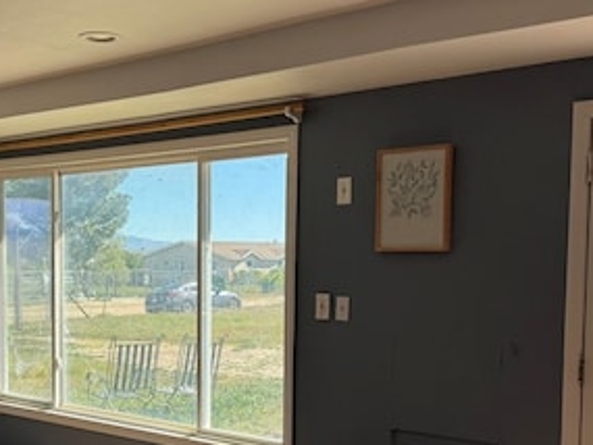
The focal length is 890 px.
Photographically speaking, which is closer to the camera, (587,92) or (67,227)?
(587,92)

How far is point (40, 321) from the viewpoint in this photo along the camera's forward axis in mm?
5651

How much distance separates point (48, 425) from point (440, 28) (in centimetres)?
355

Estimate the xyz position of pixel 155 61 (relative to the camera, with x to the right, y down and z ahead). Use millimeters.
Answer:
(-654, -733, 4152)

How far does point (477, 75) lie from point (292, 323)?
1.41 meters

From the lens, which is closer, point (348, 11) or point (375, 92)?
point (348, 11)

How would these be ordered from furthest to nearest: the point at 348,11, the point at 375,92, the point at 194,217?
the point at 194,217, the point at 375,92, the point at 348,11

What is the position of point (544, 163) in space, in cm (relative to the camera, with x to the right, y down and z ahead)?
(95, -22, 362)

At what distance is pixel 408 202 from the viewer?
13.0 ft

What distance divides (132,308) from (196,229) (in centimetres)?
72

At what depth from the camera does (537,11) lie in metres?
3.07

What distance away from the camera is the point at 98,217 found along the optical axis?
535cm

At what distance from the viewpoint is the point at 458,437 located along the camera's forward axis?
377cm

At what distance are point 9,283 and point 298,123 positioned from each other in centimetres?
261

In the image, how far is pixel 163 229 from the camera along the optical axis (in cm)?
502

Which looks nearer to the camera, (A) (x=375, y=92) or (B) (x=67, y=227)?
(A) (x=375, y=92)

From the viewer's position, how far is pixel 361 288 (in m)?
4.12

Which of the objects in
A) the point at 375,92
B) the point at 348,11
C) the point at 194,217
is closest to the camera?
the point at 348,11

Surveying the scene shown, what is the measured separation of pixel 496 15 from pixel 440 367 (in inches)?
57.9

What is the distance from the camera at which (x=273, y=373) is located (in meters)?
4.51

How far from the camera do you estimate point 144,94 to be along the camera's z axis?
4.19 metres

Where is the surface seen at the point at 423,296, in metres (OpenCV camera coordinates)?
(0.54, 0.33, 3.92)

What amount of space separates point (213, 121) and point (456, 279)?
5.08ft
